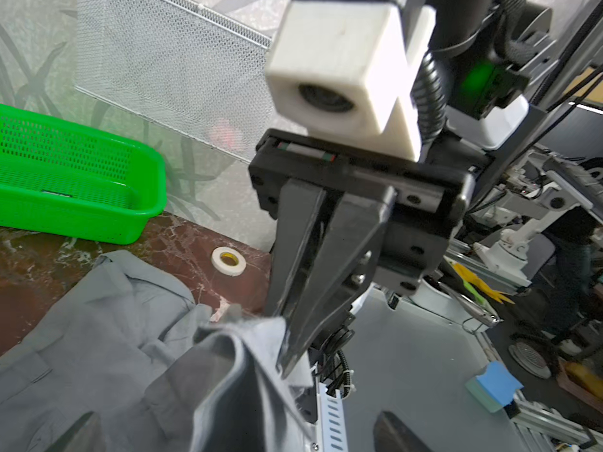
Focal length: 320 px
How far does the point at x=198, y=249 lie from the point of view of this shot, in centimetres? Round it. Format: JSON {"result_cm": 65}
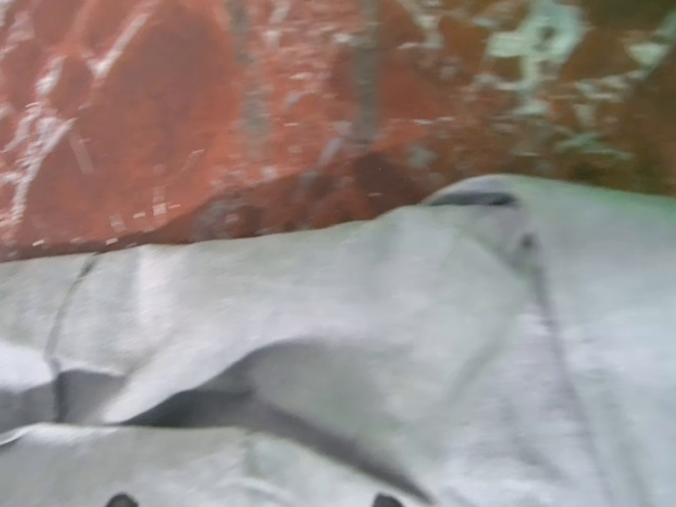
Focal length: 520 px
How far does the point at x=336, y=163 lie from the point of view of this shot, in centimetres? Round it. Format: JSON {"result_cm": 19}
